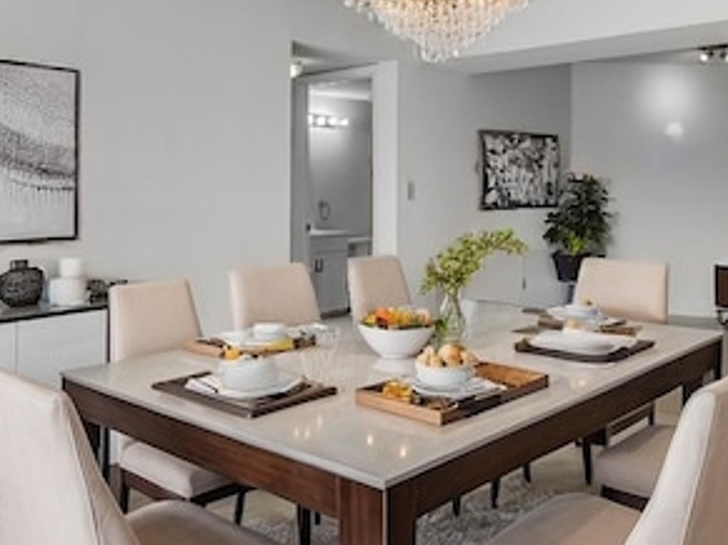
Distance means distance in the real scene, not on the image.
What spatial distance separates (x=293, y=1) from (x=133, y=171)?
1476 mm

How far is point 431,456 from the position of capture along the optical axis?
1626mm

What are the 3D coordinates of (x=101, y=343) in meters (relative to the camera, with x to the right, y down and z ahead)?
(-1.07, 0.28, 3.31)

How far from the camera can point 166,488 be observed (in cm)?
249

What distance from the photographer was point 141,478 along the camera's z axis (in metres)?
2.55

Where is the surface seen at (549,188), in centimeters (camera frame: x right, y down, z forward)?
(171, -79, 731)

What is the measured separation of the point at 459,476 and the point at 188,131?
2.88 metres

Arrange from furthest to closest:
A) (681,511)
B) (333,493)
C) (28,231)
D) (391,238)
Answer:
(391,238) > (28,231) > (333,493) > (681,511)

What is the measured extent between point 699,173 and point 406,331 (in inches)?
238

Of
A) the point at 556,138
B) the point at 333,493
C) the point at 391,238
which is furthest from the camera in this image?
the point at 556,138

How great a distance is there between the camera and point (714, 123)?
7332mm

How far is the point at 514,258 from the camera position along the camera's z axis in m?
6.80

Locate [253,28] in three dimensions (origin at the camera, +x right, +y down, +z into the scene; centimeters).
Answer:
(-62, -137, 433)

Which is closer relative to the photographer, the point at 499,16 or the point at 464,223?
the point at 499,16

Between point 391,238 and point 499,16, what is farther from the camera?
point 391,238

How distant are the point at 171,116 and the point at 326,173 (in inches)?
162

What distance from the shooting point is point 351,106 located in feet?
27.1

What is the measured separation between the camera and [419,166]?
5.58 metres

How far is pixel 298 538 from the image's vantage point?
282 centimetres

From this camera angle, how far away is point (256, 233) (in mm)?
4496

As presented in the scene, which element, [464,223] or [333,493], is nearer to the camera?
[333,493]

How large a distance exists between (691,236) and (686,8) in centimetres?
379

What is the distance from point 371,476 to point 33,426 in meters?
0.61
